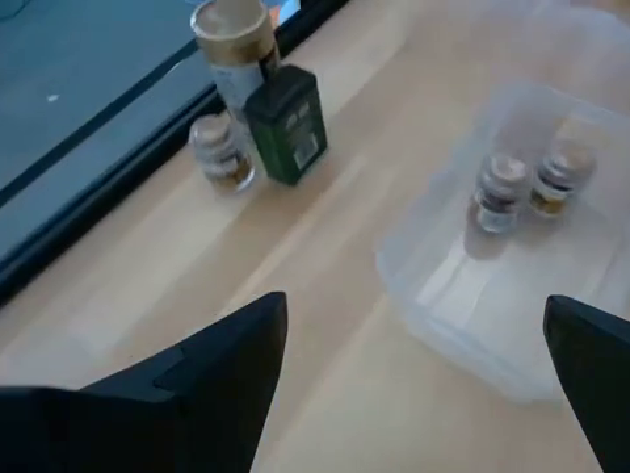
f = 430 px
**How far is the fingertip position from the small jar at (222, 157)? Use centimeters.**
27.6 cm.

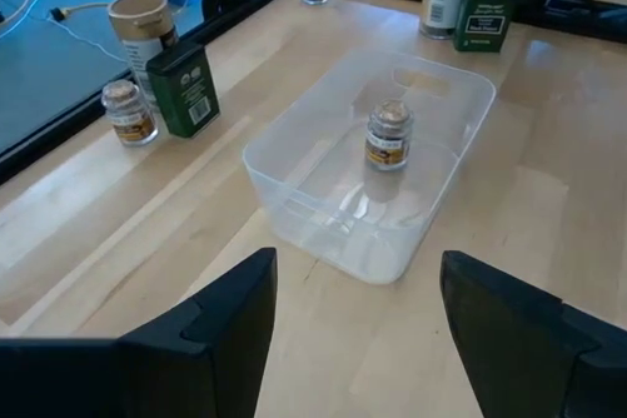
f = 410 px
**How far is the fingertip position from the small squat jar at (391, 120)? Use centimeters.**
26.2 cm.

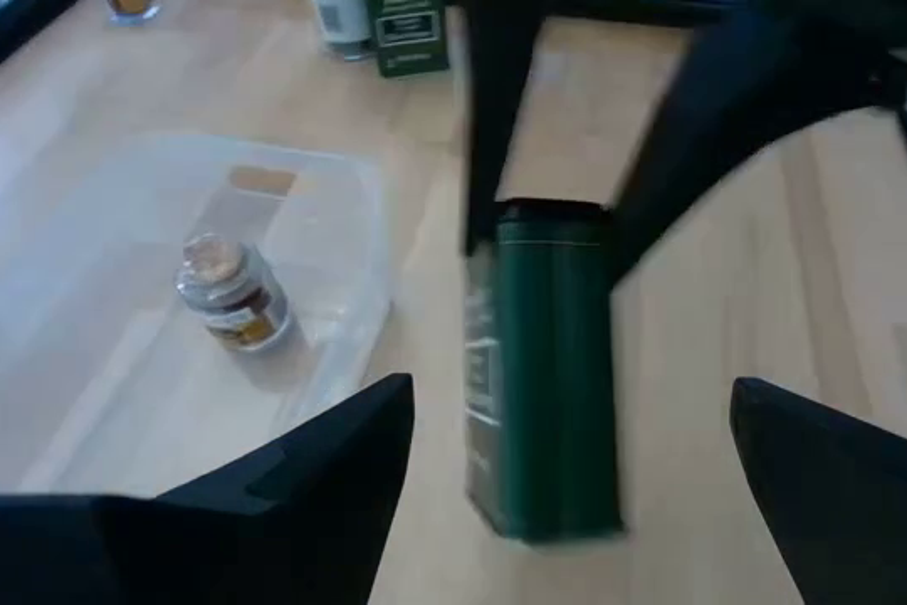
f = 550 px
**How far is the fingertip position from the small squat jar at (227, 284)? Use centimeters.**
20.2 cm.

